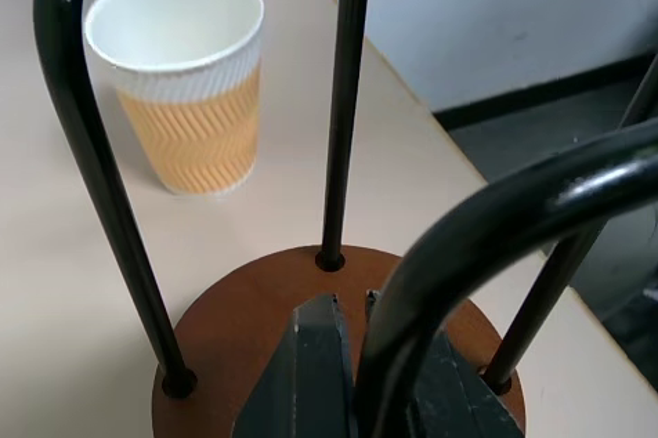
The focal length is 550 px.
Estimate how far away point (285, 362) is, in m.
0.07
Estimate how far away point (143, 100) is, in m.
0.22
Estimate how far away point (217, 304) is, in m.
0.18
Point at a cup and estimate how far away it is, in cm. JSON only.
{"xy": [174, 33], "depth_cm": 27.1}
